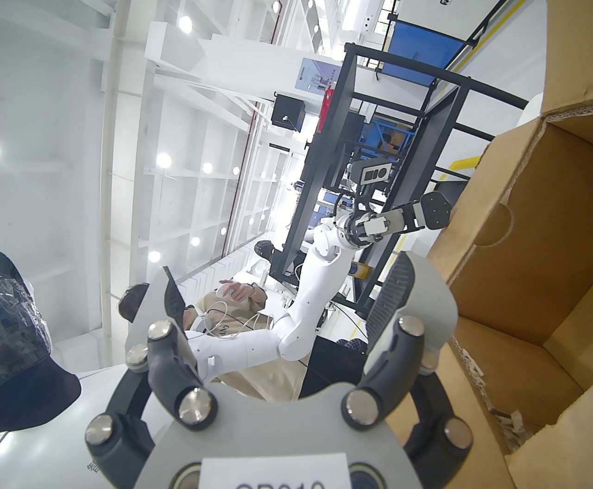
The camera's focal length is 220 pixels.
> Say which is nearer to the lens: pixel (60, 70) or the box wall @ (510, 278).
The box wall @ (510, 278), it seems.
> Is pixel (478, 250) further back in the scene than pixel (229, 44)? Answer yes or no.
no
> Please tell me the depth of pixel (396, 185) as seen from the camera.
Its depth is about 89.2 cm.
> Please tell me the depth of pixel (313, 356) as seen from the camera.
The camera is 90.3 cm from pixel (313, 356).
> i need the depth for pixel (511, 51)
It's 152.9 cm away.
